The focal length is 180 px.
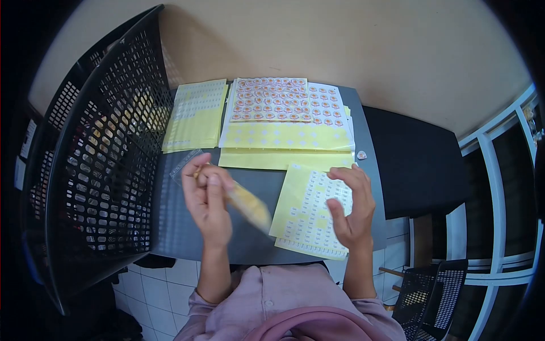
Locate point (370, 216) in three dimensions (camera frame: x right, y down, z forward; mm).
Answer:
(113, 48, 200)

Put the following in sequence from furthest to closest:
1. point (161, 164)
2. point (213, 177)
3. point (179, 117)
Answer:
point (179, 117), point (161, 164), point (213, 177)

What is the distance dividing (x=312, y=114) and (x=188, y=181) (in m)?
0.367

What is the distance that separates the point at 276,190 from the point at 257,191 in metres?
0.041

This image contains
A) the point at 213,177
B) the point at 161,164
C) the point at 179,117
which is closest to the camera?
the point at 213,177

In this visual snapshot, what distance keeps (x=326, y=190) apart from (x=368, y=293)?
246mm

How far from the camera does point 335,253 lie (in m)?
0.354

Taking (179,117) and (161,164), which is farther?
(179,117)

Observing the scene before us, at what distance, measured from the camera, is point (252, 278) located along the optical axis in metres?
0.263

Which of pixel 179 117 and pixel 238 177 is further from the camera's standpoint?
pixel 179 117

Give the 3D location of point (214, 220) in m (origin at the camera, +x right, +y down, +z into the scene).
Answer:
(-0.074, 0.046, 0.180)

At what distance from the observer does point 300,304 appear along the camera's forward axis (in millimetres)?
202

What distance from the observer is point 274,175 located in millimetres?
379

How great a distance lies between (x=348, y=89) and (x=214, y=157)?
46.4 cm

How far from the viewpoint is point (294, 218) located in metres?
0.369

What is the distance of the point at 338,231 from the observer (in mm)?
206

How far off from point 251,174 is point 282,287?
0.240 m

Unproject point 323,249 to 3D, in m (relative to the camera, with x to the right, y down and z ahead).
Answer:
(0.091, 0.154, 0.356)

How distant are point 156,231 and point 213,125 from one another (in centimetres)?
30.5

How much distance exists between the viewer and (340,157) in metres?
0.414

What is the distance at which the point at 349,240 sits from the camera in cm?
21.2

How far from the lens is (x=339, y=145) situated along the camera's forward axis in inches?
15.92
